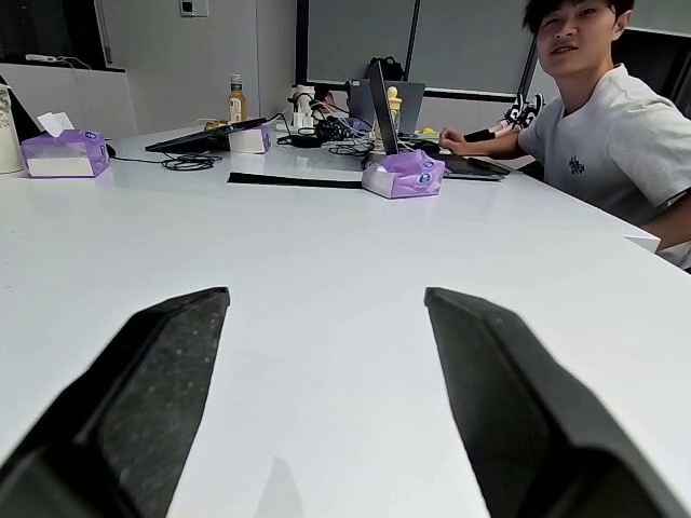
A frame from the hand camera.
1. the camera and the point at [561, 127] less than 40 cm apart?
no
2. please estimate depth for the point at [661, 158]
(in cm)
59.0
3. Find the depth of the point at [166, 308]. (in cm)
7.5
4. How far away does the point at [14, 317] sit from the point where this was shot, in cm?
21.8
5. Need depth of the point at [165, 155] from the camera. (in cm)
71.4
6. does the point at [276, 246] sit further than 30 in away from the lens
no
